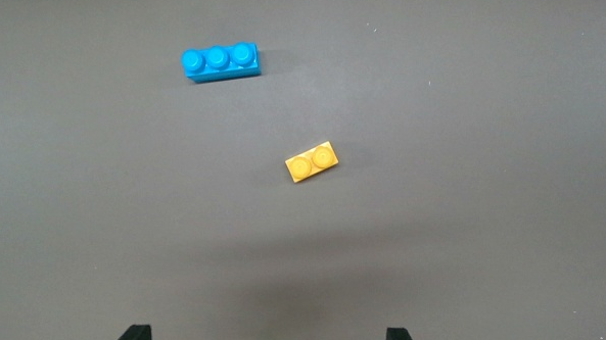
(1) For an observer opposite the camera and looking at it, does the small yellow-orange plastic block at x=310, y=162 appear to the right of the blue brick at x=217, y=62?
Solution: no
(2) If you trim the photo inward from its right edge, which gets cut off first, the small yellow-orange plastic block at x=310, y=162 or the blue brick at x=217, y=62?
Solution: the small yellow-orange plastic block
